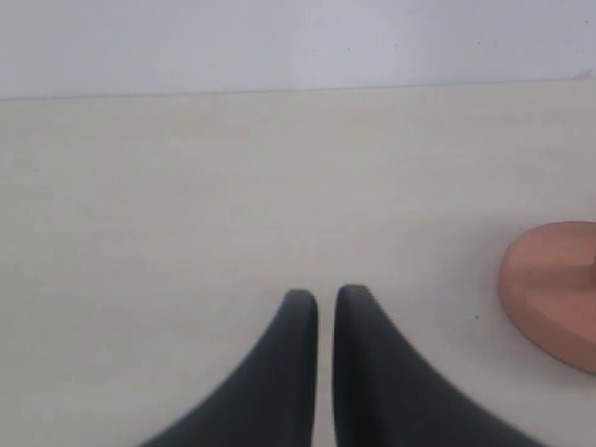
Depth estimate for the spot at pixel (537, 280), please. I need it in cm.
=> 36.2
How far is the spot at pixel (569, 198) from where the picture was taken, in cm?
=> 47.0
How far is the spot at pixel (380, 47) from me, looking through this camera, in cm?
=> 63.7
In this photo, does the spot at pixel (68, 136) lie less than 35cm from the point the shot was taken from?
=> No
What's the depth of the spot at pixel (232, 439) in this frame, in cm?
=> 6.6
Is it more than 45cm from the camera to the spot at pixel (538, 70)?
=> Yes
